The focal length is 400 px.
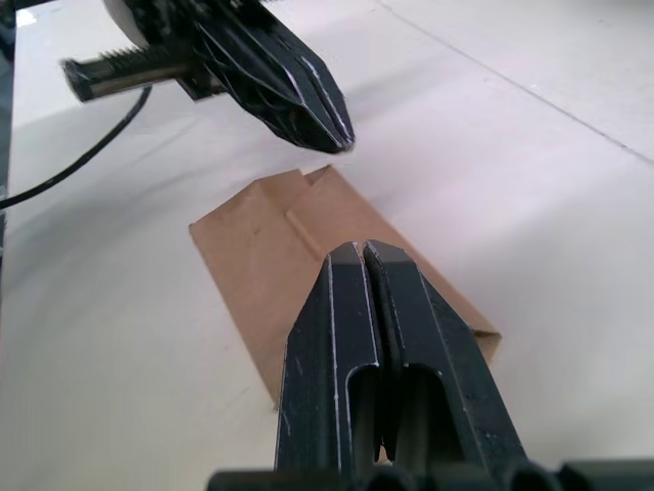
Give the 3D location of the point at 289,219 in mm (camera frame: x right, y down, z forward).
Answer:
(-14, -9, 148)

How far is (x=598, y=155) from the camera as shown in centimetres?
24.5

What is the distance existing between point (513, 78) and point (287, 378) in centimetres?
32.3

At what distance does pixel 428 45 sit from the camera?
0.347m

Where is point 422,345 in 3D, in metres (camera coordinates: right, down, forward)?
(0.015, 0.016, 0.062)

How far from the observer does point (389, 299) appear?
0.229ft

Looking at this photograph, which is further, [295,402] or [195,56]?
[195,56]

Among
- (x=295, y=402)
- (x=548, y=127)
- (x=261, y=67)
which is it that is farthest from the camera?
(x=548, y=127)

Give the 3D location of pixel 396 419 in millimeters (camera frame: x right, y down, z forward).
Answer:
(11, 28, 64)

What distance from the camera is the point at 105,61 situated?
146mm

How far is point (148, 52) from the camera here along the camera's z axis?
15.3cm

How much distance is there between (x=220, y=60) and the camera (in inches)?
5.62

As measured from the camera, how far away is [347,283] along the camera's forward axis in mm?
73

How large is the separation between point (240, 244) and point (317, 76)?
6.5 centimetres

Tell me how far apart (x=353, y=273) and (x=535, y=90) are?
0.950ft

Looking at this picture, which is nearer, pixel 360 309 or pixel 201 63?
pixel 360 309

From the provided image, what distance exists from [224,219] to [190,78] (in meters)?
0.062

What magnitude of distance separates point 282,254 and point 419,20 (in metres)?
0.334

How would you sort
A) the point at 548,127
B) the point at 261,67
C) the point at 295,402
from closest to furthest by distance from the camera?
the point at 295,402, the point at 261,67, the point at 548,127

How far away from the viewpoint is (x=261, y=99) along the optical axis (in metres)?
0.137

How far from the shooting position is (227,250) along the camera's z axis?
147 millimetres

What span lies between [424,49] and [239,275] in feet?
0.968
